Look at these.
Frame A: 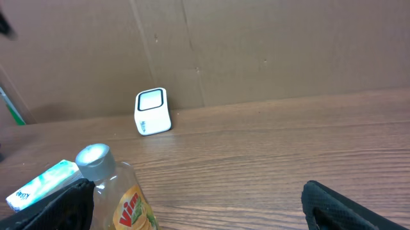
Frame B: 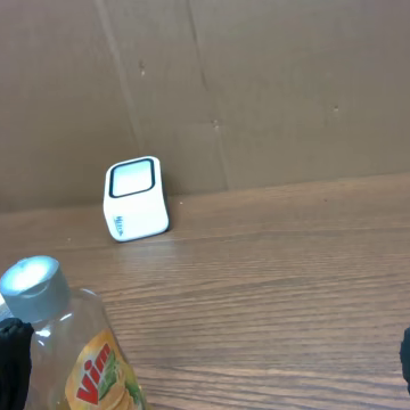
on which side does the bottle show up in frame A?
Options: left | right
left

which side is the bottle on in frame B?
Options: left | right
left

